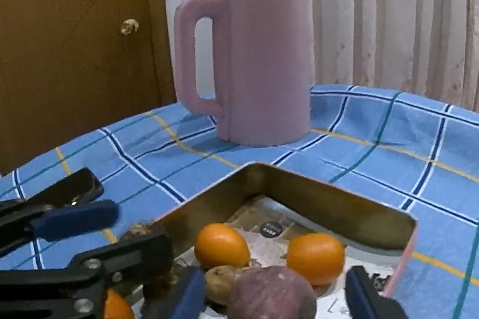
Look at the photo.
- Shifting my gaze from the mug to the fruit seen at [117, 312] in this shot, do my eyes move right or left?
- Left
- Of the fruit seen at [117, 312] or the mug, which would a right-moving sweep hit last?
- The mug
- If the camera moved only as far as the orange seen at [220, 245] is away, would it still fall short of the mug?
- Yes
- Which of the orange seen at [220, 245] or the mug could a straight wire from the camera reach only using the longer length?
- The mug
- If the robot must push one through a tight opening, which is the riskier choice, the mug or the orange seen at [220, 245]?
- The mug
